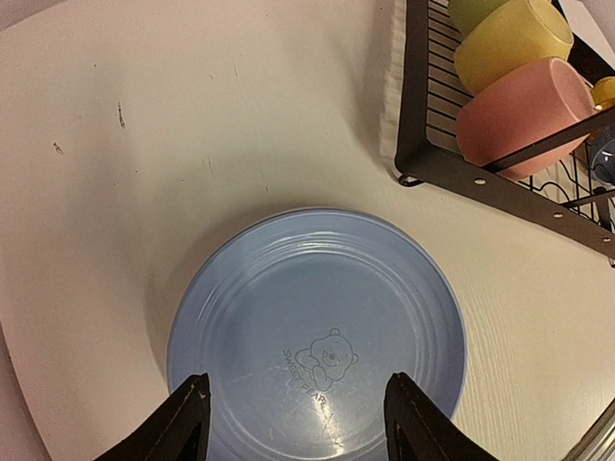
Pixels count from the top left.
> Looking at this frame, how far are the fingertips from the blue plate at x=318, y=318 in centimeters? Tell me briefly.
My estimate: 12 centimetres.
